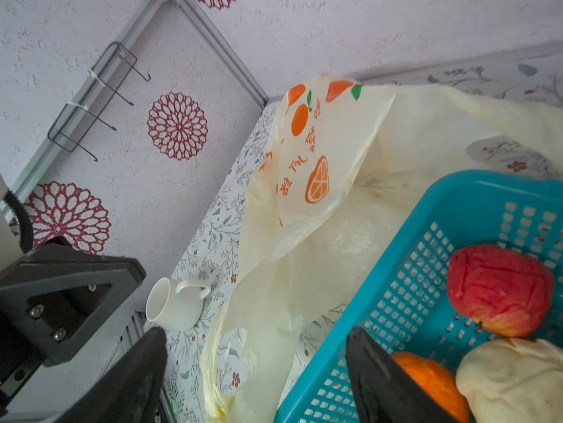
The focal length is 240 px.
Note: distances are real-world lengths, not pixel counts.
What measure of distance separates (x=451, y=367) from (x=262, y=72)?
718mm

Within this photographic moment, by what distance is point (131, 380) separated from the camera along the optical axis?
2.58 inches

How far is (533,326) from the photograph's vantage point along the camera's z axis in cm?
20.6

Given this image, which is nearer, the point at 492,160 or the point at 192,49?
the point at 492,160

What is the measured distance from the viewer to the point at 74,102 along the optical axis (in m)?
0.452

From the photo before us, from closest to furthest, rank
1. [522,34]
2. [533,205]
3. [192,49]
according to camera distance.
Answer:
[533,205]
[522,34]
[192,49]

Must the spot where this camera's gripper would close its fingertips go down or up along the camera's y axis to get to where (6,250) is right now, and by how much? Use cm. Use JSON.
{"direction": "up", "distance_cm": 2.4}

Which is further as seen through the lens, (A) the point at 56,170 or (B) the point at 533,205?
(A) the point at 56,170

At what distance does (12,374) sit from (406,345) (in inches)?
13.11

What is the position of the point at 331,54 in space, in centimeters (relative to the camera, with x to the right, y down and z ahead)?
(10.7, -32.5, 52.9)

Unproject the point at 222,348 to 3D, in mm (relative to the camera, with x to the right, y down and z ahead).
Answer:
(-110, 233, 427)

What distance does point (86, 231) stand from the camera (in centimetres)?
53.9

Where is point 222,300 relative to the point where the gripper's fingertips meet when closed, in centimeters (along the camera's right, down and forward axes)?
(-11.2, 12.2, 38.4)

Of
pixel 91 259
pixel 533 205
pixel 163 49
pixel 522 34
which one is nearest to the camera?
pixel 91 259

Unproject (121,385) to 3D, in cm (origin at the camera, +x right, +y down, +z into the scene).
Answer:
(-4.4, 4.5, 6.2)

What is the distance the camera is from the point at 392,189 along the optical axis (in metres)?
0.376

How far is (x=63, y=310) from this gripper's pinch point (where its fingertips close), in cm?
14.4

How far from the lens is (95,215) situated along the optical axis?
545mm

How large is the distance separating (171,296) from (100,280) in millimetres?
338

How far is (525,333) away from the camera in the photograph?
0.686 ft

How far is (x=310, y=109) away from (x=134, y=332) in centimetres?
68.9

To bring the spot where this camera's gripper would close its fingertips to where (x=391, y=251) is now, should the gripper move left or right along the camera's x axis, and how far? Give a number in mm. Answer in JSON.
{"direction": "right", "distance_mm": 112}

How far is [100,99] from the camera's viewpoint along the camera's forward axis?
483mm

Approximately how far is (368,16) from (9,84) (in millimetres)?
688

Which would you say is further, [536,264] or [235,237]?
[235,237]

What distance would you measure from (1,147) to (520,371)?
792 millimetres

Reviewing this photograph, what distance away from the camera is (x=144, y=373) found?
0.074m
